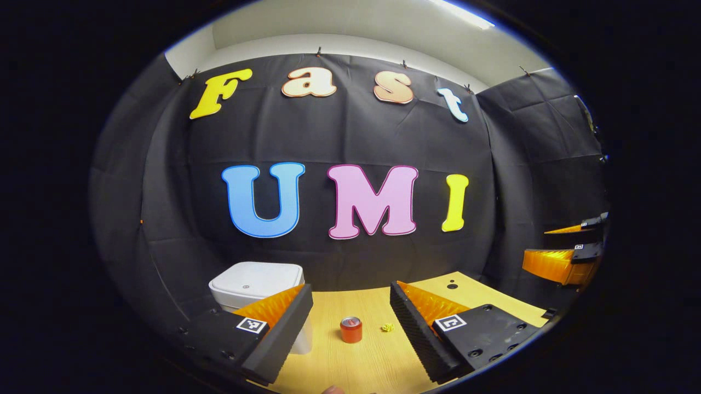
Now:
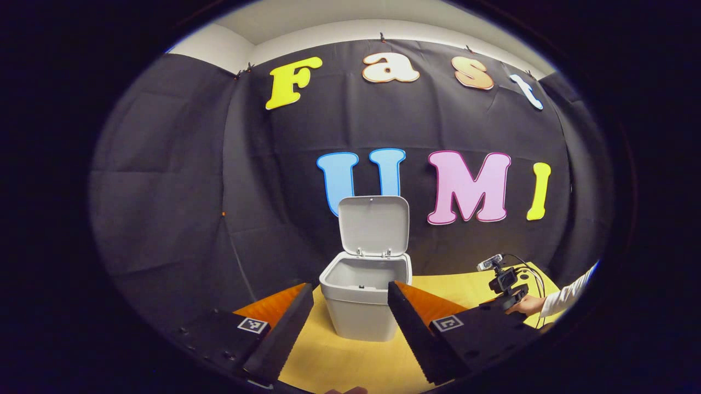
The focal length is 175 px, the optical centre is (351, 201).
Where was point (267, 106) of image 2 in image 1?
[191, 115]
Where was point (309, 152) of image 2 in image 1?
[217, 164]
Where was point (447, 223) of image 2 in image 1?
[350, 238]
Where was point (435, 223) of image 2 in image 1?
[337, 238]
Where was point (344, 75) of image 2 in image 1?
[265, 88]
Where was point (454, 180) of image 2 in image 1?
[354, 194]
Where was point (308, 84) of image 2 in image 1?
[231, 96]
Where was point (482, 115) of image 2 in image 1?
[393, 129]
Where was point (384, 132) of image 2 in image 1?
[287, 146]
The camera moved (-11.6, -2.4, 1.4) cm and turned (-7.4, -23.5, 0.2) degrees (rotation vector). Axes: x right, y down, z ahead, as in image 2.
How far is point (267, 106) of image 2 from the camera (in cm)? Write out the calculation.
Same point in image 1: (191, 115)
Lens distortion: too large to triangulate
Estimated depth ≈ 63.4 cm
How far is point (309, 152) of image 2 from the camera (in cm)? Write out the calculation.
Same point in image 1: (217, 164)
Lens distortion: too large to triangulate
Estimated depth ≈ 67.8 cm
